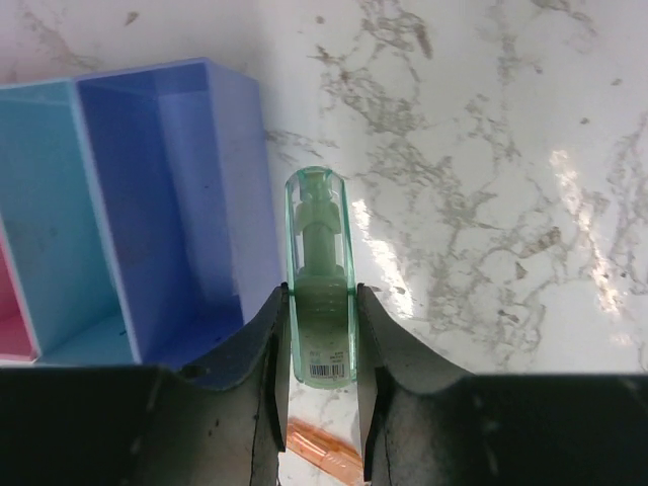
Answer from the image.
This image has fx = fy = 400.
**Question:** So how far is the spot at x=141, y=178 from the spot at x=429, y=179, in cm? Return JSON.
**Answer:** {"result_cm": 17}

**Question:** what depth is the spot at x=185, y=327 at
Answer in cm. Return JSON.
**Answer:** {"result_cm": 28}

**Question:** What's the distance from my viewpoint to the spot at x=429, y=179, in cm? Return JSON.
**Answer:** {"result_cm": 24}

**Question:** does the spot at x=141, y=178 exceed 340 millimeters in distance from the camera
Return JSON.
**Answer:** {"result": false}

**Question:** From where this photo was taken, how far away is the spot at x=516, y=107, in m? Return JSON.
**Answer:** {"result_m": 0.22}

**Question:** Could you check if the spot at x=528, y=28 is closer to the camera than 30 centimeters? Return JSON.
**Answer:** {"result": true}

